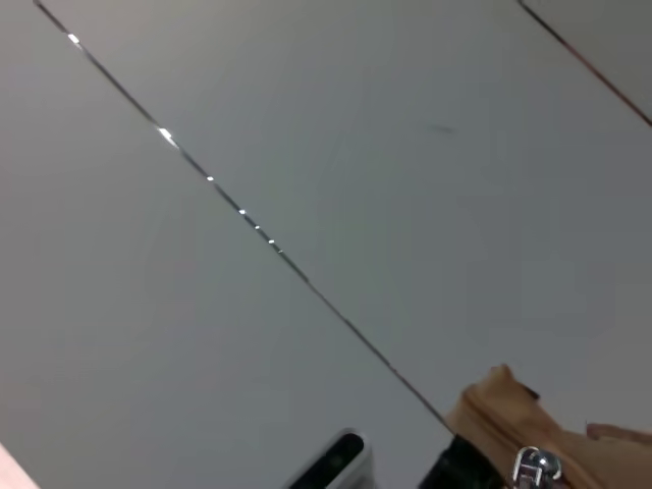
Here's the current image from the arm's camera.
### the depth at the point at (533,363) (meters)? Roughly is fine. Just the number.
0.69

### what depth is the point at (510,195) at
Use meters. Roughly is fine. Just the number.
0.70

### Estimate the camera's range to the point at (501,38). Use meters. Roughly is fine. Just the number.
0.71

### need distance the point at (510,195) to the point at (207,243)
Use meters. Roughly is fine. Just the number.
0.35

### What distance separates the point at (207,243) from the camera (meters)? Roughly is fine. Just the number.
0.73

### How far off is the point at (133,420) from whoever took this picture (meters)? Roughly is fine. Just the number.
0.72

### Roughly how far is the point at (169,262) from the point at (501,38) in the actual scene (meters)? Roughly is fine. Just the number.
0.46

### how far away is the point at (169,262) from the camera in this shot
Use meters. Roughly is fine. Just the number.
0.73

